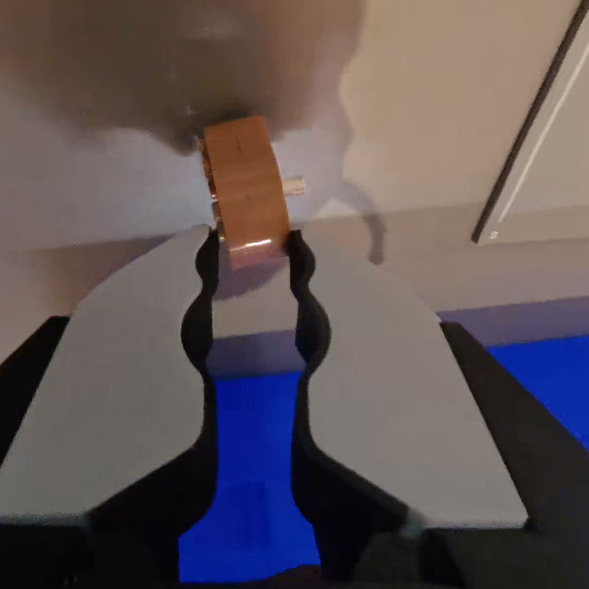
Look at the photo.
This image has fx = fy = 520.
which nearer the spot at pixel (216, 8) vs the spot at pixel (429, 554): spot at pixel (429, 554)
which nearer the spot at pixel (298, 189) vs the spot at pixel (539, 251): spot at pixel (298, 189)
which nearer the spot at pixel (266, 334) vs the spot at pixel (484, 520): spot at pixel (484, 520)
